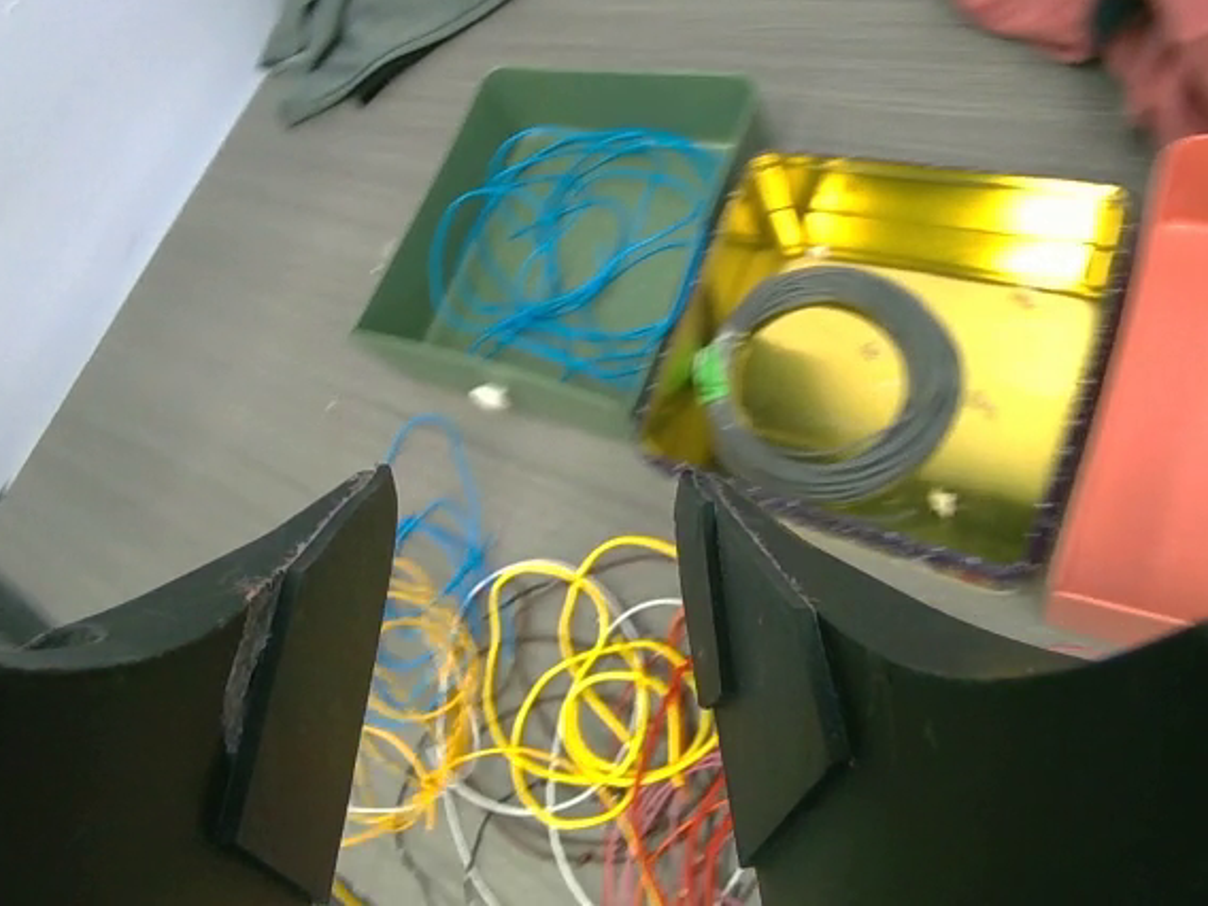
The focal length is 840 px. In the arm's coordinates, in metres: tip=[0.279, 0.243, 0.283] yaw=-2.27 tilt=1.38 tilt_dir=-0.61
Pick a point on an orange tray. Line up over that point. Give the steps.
Orange tray: at (1141, 554)
Spot straight below the gripper: (799, 695)
Gap right in the image ≈ 0.139 m
Gap up in the image ≈ 0.044 m
Image right, in the arm's axes = (cos(yaw), sin(yaw)) = (cos(-2.27), sin(-2.27)) = (-0.644, -0.765)
Image up, in the arm's axes = (-sin(yaw), cos(yaw)) = (0.765, -0.644)
Move = gap right × image right + gap up × image up = 0.139 × (-0.644, -0.765) + 0.044 × (0.765, -0.644) = (-0.056, -0.135) m
Goal = tip + move = (0.279, 0.243) + (-0.056, -0.135) = (0.223, 0.108) m
Distance to move = √((-0.056)² + (-0.135)²) = 0.146 m
Lined up before the move (within 0.02 m)? 0.146 ≥ 0.02, so no
